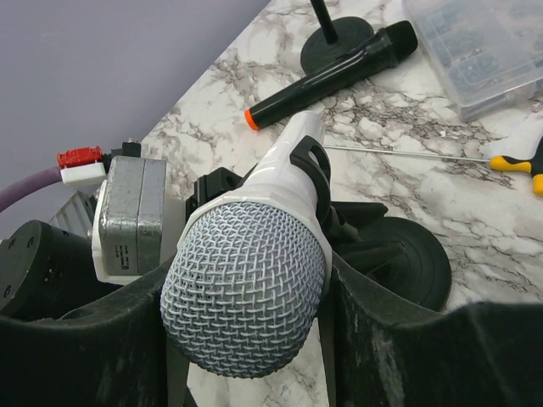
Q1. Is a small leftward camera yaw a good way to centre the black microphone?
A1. no

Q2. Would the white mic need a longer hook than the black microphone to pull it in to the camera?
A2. no

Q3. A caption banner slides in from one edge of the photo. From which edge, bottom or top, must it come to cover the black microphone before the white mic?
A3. top

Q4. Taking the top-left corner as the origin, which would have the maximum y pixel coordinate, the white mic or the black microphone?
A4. the white mic

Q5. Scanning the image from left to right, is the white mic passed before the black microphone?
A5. yes

